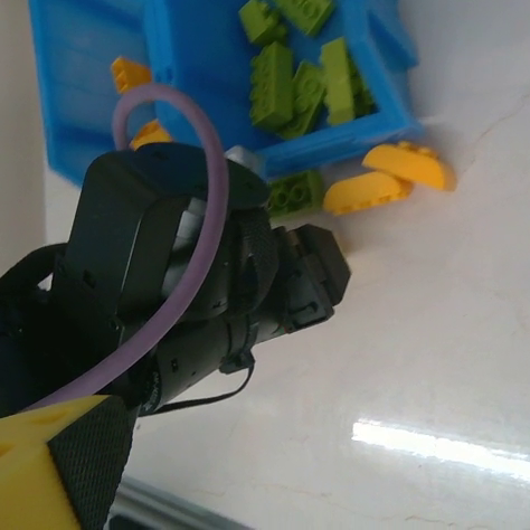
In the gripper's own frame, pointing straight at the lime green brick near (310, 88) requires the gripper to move up.
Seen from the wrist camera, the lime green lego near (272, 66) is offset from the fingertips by 51 millimetres left.
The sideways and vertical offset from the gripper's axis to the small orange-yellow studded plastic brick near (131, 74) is 201 millimetres left and 44 millimetres up.
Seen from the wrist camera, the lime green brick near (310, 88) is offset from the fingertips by 20 millimetres left.
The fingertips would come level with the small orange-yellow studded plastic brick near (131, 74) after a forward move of 399 millimetres.
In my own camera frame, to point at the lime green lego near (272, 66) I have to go up.
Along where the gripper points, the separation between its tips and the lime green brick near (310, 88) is 316 millimetres.
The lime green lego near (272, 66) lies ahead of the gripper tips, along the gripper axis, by 320 millimetres.
